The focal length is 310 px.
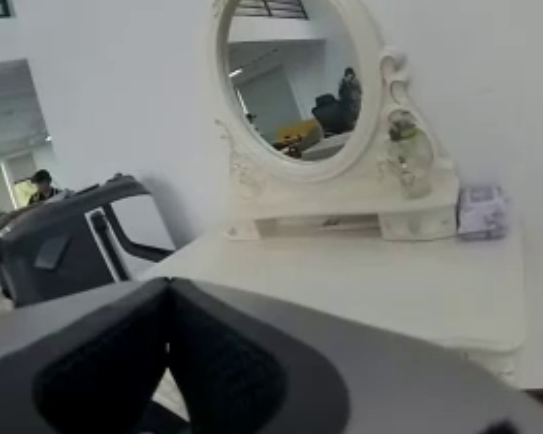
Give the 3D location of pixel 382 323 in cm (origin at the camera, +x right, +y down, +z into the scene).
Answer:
(19.7, 18.8, 57.7)

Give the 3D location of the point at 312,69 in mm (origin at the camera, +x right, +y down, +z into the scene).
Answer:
(137, -414, 857)

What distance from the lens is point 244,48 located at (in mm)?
925

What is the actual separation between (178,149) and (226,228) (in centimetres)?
42.4

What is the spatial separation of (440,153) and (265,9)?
63.0 centimetres

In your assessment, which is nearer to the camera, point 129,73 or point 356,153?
point 356,153

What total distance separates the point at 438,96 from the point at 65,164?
2.44 m

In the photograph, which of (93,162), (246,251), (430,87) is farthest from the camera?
(93,162)

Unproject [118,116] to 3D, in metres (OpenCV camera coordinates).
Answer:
(-0.775, -0.498, 1.413)

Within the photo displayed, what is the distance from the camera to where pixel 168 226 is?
1.54m

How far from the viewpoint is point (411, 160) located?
0.71 meters

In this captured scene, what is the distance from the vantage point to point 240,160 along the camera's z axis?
1.09 meters

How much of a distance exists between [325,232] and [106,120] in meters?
1.30

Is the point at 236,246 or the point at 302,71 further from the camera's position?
the point at 236,246

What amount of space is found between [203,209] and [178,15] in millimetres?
803

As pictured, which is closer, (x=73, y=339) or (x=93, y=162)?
(x=73, y=339)

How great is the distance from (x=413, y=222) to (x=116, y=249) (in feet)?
3.18

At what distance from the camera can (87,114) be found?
1594 mm

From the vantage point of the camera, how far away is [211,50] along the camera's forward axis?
3.056 ft

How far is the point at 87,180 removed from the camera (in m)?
1.92

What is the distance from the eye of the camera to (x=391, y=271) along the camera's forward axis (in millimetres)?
705

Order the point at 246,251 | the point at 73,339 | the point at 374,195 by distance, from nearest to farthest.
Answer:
1. the point at 73,339
2. the point at 374,195
3. the point at 246,251

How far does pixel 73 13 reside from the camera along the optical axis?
1.28 m
